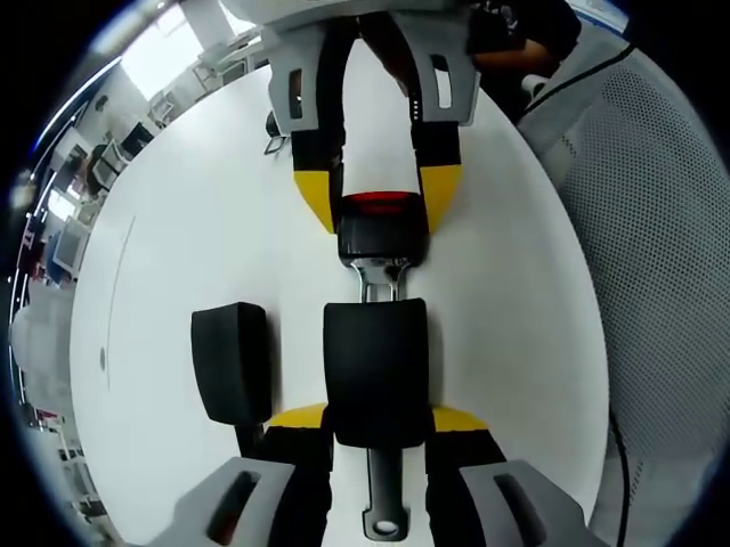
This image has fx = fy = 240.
Input: nearer the camera? the spot at pixel (x=230, y=357) or the spot at pixel (x=489, y=266)
Output: the spot at pixel (x=230, y=357)
Input: Which one is closer up, the spot at pixel (x=390, y=211) or the spot at pixel (x=254, y=253)?
Output: the spot at pixel (x=390, y=211)
Input: Range to the spot at pixel (x=473, y=393)? Measure in cm.
Output: approximately 11.8 cm
Input: Of the spot at pixel (x=468, y=124) and the spot at pixel (x=334, y=195), which one is farther from the camera?
Output: the spot at pixel (x=334, y=195)
